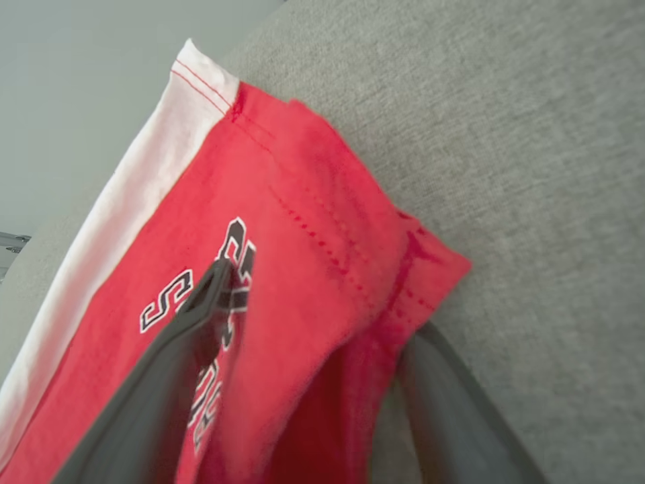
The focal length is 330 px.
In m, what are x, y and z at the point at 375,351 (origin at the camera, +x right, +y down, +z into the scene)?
(0.013, 0.026, 0.081)

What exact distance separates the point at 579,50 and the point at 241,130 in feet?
0.357

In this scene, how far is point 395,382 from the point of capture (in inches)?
3.27

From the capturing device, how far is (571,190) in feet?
0.251

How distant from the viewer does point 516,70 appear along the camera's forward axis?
0.293ft

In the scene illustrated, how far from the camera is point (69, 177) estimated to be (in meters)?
0.678

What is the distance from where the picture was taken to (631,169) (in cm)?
7.2

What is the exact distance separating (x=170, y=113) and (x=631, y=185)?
5.99 inches

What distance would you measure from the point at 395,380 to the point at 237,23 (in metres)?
0.511

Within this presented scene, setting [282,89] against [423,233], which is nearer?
[423,233]

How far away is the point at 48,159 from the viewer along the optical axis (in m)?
0.613

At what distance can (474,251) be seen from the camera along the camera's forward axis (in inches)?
3.30

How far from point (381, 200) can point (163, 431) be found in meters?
0.072

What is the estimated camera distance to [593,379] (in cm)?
6.7

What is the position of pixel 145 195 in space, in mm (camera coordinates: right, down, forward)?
(-80, -21, 141)

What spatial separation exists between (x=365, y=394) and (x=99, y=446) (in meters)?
0.056

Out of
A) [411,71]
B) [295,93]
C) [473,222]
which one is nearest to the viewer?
[473,222]

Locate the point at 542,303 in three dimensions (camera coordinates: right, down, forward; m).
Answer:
(0.046, 0.013, 0.074)

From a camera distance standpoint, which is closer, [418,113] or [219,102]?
[418,113]

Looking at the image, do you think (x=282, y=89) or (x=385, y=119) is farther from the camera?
(x=282, y=89)

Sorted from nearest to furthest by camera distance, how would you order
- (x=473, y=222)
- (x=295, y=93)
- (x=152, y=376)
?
(x=152, y=376)
(x=473, y=222)
(x=295, y=93)

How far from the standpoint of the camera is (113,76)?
0.476m

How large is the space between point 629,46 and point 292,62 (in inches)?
4.40
